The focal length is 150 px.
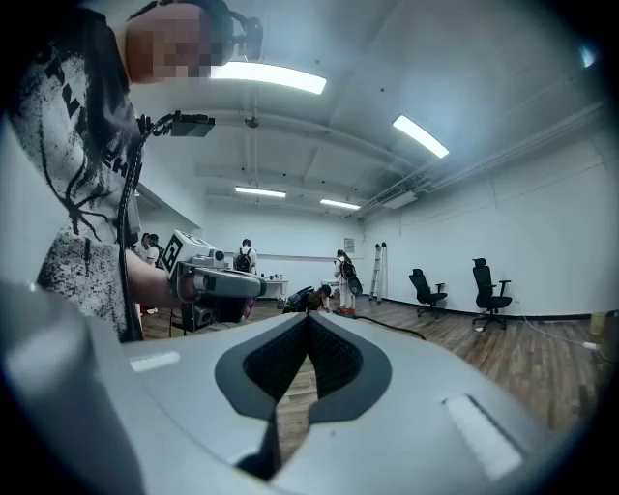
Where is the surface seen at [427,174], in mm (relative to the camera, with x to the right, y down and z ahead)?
(2627, -1562, 2552)

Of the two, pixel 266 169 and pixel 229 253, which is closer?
pixel 266 169

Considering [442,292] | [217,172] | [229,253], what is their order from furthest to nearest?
[229,253], [217,172], [442,292]

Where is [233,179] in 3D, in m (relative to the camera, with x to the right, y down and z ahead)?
(-1.909, -1.629, 3.234)

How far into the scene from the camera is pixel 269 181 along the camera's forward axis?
351.2 cm

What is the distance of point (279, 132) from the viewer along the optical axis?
83.90 inches

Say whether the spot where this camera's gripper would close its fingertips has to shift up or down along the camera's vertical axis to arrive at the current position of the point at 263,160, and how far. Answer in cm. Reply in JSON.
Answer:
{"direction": "up", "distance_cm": 196.1}

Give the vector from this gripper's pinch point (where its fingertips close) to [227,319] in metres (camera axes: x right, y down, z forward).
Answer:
(-0.122, 0.064, 0.090)

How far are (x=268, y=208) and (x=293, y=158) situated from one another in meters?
2.015

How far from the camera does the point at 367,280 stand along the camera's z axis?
16.843ft

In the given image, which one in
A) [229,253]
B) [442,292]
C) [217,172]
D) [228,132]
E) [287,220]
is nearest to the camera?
[228,132]

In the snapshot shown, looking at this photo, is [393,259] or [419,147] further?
[393,259]

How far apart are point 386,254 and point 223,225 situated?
203.51 inches

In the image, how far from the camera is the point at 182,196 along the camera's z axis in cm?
255.8

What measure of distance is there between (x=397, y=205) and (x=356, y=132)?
2.419 metres

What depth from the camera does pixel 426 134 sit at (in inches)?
55.47

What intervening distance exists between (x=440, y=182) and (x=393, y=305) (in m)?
3.358

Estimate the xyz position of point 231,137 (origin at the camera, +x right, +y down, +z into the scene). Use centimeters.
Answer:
(-151.3, -206.3, 225.1)

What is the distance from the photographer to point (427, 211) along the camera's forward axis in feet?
10.137

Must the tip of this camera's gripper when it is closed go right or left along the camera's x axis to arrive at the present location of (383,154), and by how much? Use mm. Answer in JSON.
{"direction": "right", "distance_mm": 1613}

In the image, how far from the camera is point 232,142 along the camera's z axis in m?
2.375

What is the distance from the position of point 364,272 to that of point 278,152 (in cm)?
481.6

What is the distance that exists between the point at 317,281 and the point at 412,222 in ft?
11.126

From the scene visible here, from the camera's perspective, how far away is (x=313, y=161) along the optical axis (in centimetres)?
296.2

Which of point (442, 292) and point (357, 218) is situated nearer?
point (442, 292)

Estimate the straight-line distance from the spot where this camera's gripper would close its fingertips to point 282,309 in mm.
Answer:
3810

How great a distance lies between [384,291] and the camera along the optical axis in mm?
4285
